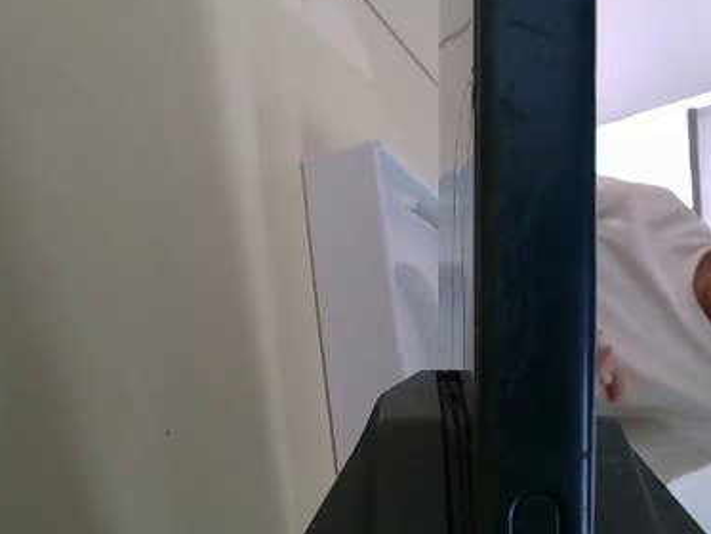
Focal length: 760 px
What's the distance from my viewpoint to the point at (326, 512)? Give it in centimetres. I'd estimate 6.9 centimetres.
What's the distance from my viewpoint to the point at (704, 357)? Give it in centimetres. I'd estimate 95.0 centimetres.
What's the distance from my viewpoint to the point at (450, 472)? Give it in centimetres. I'd estimate 6.9 centimetres.
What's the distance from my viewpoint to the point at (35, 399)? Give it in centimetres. I'd estimate 12.9 centimetres.
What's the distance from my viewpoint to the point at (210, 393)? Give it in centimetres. I'd estimate 17.3 centimetres.
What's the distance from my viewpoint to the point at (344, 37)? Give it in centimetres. I'd estimate 31.9 centimetres.
